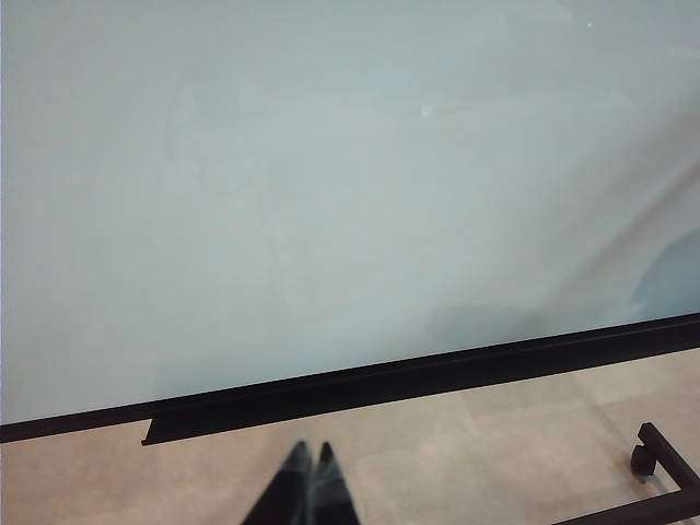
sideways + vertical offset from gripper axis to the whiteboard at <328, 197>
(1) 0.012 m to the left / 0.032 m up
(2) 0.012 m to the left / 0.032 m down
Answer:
2
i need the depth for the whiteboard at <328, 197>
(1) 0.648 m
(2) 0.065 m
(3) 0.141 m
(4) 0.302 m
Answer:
4
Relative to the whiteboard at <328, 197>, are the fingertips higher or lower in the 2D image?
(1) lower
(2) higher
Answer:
1
